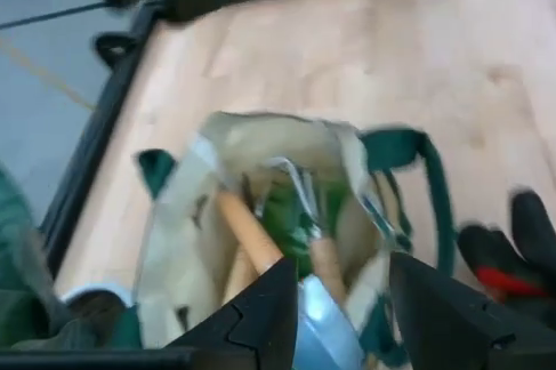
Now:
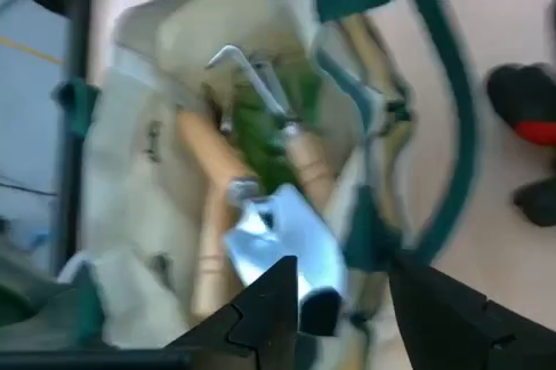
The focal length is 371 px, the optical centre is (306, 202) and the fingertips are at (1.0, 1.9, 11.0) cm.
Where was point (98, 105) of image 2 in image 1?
[172, 174]
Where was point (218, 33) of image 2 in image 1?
[273, 144]
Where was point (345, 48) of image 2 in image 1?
[374, 189]
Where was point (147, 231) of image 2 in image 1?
[181, 285]
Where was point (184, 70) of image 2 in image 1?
[236, 161]
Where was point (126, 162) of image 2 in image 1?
[177, 223]
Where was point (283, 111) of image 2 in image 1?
[312, 216]
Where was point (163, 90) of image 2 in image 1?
[218, 173]
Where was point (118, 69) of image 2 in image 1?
[193, 150]
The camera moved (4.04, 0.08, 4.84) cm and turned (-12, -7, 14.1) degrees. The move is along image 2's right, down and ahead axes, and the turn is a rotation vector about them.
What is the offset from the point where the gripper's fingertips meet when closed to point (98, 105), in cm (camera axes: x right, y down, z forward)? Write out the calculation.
In image 1: (172, 174)
Lens distortion: small
Corrected for the turn = (172, 174) rotated by (12, 7, -14.1) degrees = (206, 125)
Parallax in x = 206 - 98 = 108 px
Pixels from centre = 206 - 306 = -100 px
Depth = (focal length · move right - pixels from centre · move ahead) / parallax = (371 · 4.04 - (-100) · 4.84) / 108 = (1498.84 - (-484)) / 108 = 1982.84 / 108 = 18.4 cm
Right of the camera = (x - centre x) · depth / focal length = (98 - 306) · 18.4 / 371 = -10.3 cm
Down from the camera = (y - centre y) · depth / focal length = (105 - 202) · 18.4 / 371 = -4.8 cm
From the fingertips = (right, down, depth) - fingertips = (-10.3, -4.8, 18.4) - (1.0, 1.9, 11.0) = (-11.3, -6.7, 7.4) cm
Between the fingers? no
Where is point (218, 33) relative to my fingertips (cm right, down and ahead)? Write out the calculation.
In image 1: (273, 144)
Lens distortion: small
Corrected for the turn = (273, 144) rotated by (12, 7, -14.1) degrees = (294, 67)
Parallax in x = 294 - 218 = 76 px
Pixels from centre = 294 - 306 = -12 px
Depth = (focal length · move right - pixels from centre · move ahead) / parallax = (371 · 4.04 - (-12) · 4.84) / 76 = (1498.84 - (-58.08)) / 76 = 1556.92 / 76 = 20.5 cm
Right of the camera = (x - centre x) · depth / focal length = (218 - 306) · 20.5 / 371 = -4.9 cm
Down from the camera = (y - centre y) · depth / focal length = (33 - 202) · 20.5 / 371 = -9.3 cm
From the fingertips = (right, down, depth) - fingertips = (-4.9, -9.3, 20.5) - (1.0, 1.9, 11.0) = (-5.9, -11.2, 9.5) cm
Between the fingers? no
